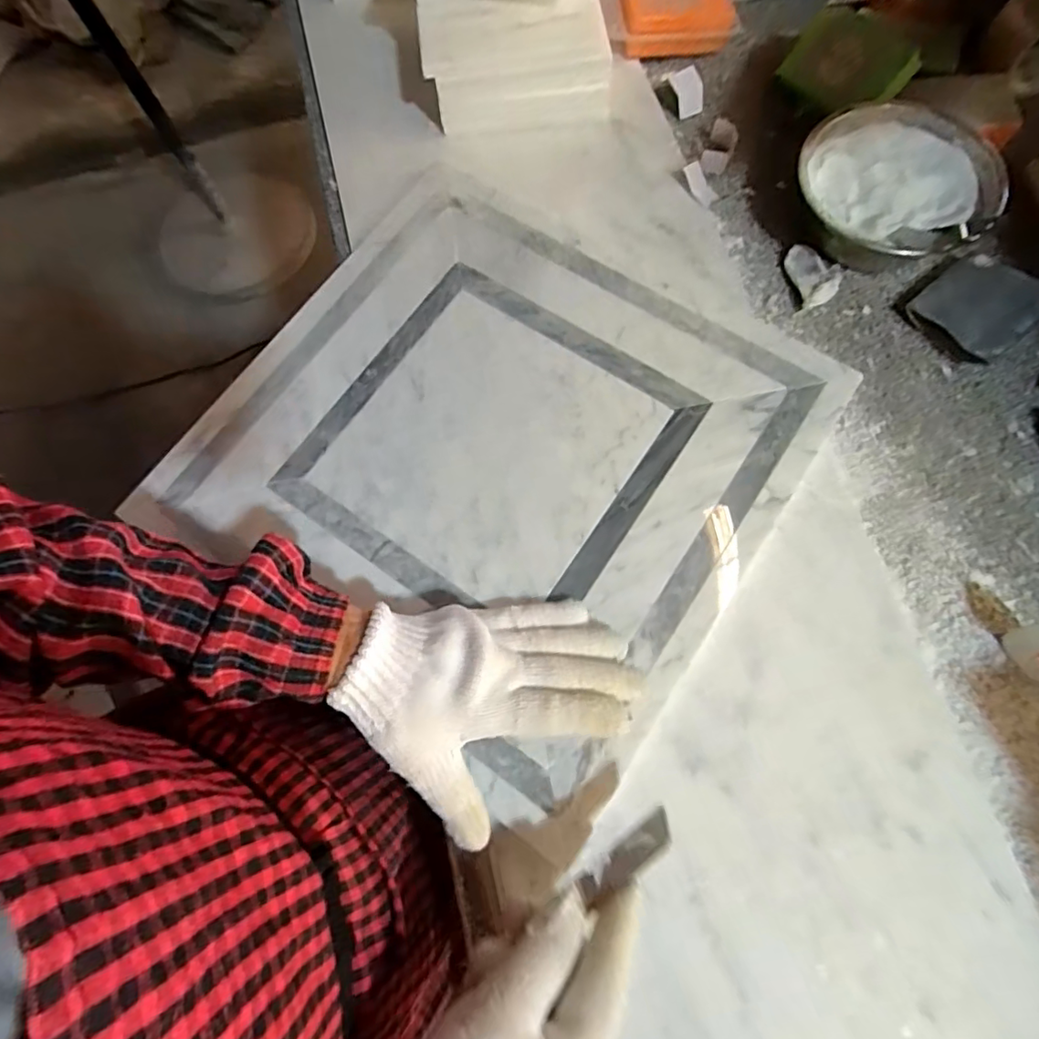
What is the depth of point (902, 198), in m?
0.414
